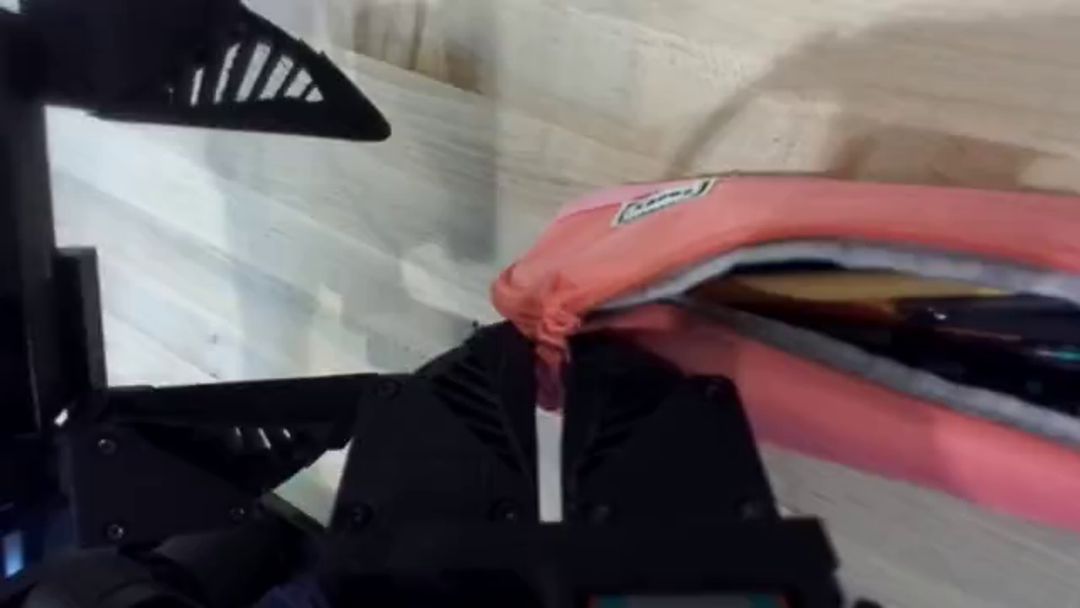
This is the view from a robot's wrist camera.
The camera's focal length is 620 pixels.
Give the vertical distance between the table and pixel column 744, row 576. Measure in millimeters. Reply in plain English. Its height is 186 mm.
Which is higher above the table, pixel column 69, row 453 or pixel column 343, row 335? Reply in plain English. It's pixel column 69, row 453.
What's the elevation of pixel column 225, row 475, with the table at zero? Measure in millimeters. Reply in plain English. Its height is 131 mm.
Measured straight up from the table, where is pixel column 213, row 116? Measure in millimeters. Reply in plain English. Its height is 117 mm.
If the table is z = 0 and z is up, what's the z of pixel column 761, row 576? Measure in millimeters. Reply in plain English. Its height is 185 mm.
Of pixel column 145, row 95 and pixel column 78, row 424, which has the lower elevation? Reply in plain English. It's pixel column 145, row 95.
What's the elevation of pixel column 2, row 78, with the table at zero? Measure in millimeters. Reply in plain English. It's 163 mm up.
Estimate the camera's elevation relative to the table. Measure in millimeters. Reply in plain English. It's 256 mm up.
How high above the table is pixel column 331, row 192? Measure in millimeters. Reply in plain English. It's 0 mm up.
